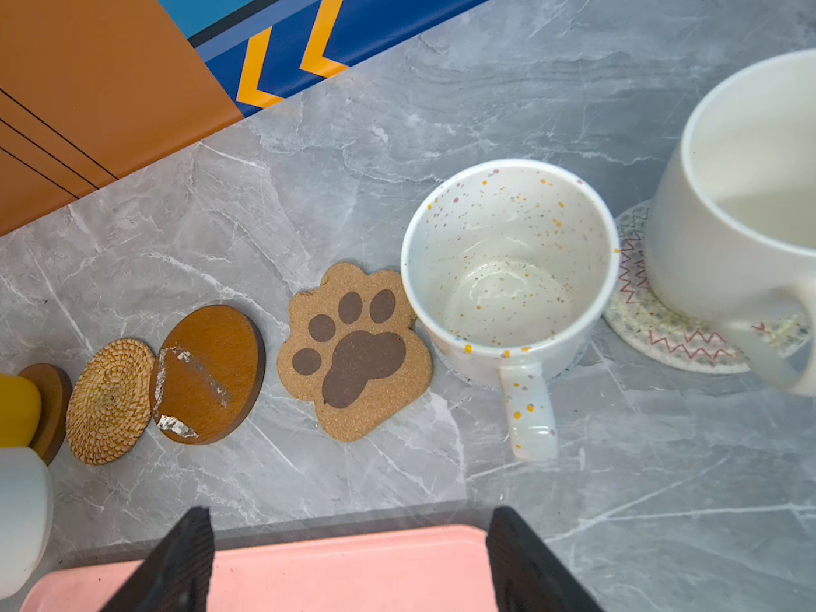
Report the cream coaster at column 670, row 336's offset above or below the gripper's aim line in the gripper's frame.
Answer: Down by 2.7 cm.
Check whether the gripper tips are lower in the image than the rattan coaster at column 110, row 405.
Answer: Yes.
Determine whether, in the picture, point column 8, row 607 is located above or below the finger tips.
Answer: Below.
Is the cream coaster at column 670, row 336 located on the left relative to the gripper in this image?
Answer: No.
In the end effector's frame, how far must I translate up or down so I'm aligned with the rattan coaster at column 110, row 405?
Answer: Down by 15.1 cm.
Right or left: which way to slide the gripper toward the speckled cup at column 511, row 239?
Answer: Right.
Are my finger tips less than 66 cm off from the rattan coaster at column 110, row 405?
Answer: Yes.
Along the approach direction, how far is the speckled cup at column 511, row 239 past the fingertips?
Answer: 16.6 cm.
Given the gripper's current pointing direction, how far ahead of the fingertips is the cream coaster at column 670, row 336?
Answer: 12.5 cm.
